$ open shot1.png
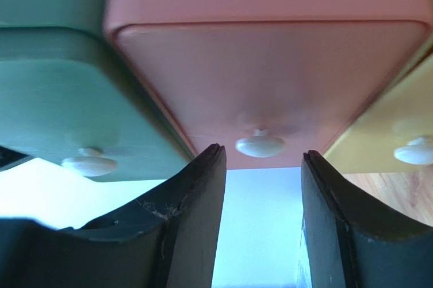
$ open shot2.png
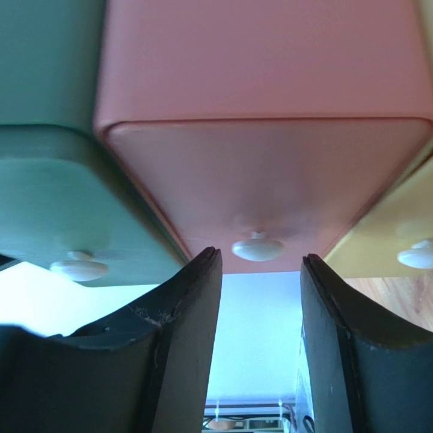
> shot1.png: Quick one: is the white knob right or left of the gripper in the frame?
right
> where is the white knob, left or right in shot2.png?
right
